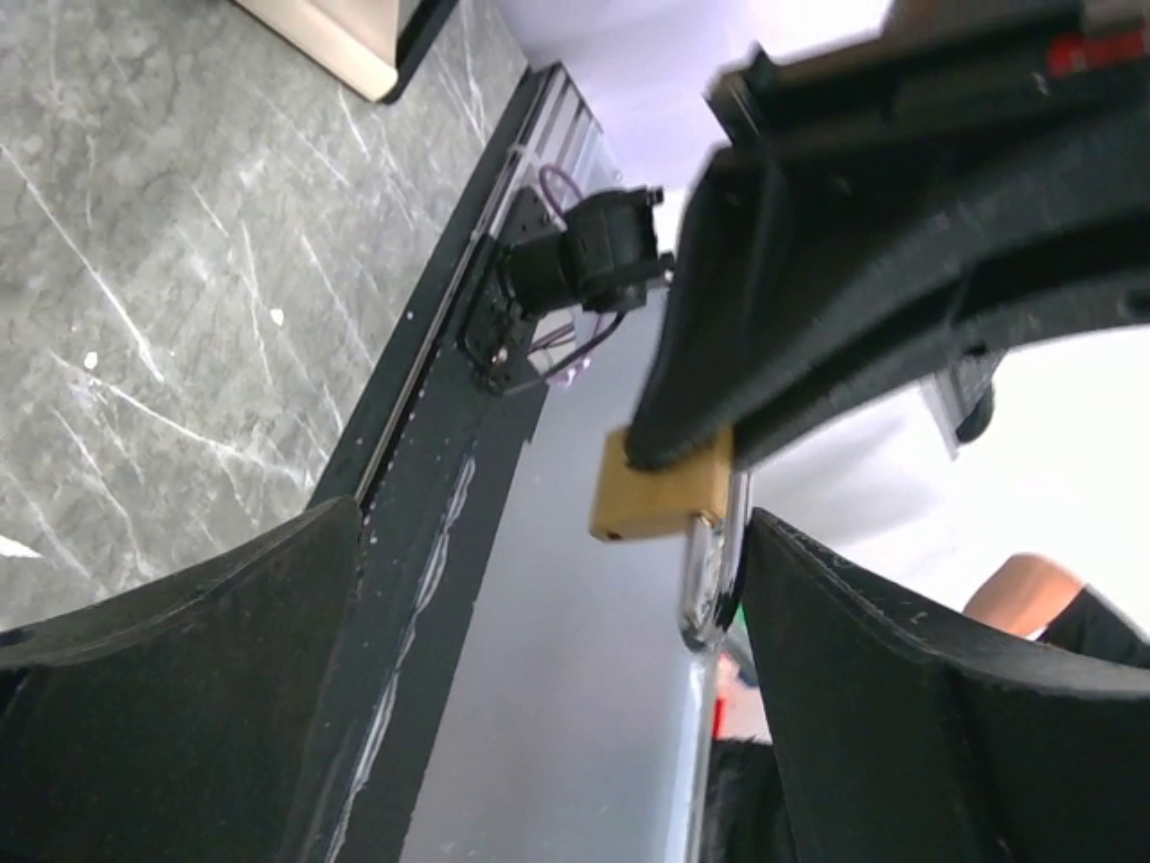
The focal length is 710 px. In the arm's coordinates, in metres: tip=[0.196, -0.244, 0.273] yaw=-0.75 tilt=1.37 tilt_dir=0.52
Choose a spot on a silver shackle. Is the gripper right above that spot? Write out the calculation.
Silver shackle: pixel (707, 585)
Where the gripper would land: (35, 585)
Offset right in the picture ≈ 0.026 m
Offset up in the picture ≈ -0.012 m
Picture right, in the arm's axes = (cos(yaw), sin(yaw)) = (cos(-0.75), sin(-0.75)) = (0.732, -0.682)
Picture up, in the arm's axes = (-sin(yaw), cos(yaw)) = (0.682, 0.732)
Move = offset right * picture right + offset up * picture up = 0.026 * (0.732, -0.682) + (-0.012) * (0.682, 0.732) = (0.011, -0.027) m
Goal = tip + move = (0.196, -0.244) + (0.011, -0.027) = (0.207, -0.271) m
Distance to move = sqrt(0.011^2 + (-0.027)^2) = 0.029 m
Lined up (within 0.02 m)? 0.029 >= 0.02, so no
